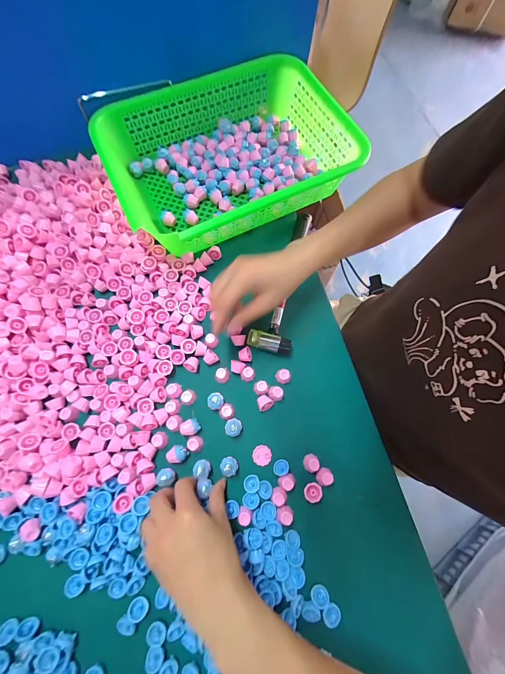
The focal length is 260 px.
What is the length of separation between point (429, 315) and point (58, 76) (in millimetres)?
681

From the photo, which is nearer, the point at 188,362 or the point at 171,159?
the point at 188,362

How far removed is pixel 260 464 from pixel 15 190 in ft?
1.804

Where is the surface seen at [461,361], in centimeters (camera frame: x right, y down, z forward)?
(16.8, 2.0, 21.2)

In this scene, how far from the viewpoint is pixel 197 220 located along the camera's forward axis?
42.8cm

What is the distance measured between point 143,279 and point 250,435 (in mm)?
275

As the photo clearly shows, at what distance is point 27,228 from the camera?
366 millimetres

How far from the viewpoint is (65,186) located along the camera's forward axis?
40.8 cm

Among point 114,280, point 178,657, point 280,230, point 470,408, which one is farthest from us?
point 280,230

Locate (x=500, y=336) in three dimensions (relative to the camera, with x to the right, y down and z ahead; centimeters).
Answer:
(17.0, 0.0, 18.1)

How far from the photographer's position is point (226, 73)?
1.411 feet

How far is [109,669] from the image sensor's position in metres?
0.266

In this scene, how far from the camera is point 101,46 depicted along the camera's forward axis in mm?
393

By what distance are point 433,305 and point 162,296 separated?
12.90 inches

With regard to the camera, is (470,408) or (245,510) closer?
(470,408)

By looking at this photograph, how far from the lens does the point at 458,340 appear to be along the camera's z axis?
212 millimetres

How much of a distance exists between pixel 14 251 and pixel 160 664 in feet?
1.697

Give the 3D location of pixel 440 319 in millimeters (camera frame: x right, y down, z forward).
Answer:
(160, -14, 225)

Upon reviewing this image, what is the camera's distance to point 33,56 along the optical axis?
16.63 inches

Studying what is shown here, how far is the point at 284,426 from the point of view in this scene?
1.147 feet

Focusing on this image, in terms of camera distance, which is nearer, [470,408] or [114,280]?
[470,408]

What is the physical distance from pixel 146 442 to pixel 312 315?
0.922 feet

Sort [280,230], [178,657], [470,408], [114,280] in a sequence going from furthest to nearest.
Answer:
[280,230] → [114,280] → [178,657] → [470,408]
